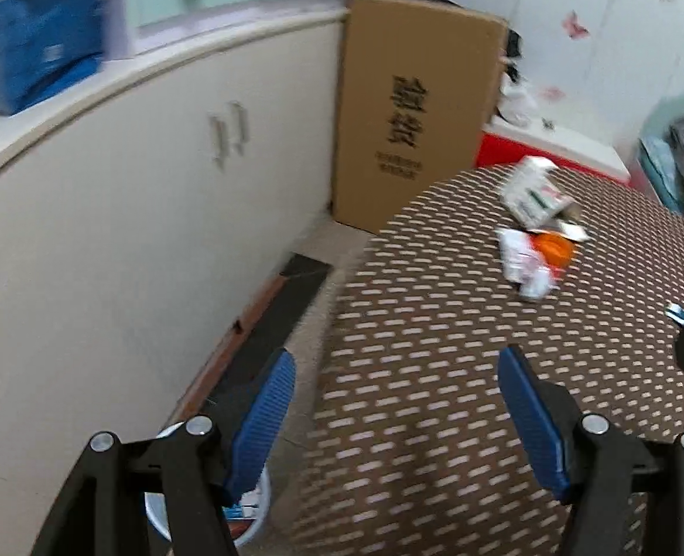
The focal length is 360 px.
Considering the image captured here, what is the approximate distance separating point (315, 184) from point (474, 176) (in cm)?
87.6

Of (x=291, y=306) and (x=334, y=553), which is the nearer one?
(x=334, y=553)

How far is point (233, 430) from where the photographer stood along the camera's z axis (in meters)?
0.079

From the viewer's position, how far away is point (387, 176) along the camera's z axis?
1.147 m

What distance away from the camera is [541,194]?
266mm

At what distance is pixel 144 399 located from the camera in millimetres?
663

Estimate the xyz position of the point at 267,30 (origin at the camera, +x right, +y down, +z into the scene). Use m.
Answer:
(-0.177, -0.510, 0.617)

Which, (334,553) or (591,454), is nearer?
(591,454)

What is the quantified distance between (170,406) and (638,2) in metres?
2.176

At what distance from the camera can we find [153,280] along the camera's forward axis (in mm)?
613

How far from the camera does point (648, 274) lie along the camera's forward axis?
0.248 meters

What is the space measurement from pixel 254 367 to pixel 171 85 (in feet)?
2.375

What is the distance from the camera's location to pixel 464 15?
70.1 cm

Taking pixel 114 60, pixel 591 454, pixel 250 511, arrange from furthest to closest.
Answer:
pixel 250 511 → pixel 114 60 → pixel 591 454

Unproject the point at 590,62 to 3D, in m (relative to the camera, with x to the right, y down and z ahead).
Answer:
(1.046, -0.941, 1.082)

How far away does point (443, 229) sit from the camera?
275 mm

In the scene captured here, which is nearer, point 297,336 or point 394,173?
point 297,336

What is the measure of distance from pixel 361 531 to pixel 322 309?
0.959 metres

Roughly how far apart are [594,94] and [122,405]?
6.488 feet

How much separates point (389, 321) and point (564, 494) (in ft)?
0.532

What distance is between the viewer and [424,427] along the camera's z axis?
0.169 metres

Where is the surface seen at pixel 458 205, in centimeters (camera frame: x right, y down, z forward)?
(10.1, -6.3, 29.9)

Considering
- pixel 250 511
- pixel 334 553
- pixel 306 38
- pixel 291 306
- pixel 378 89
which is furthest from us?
pixel 291 306
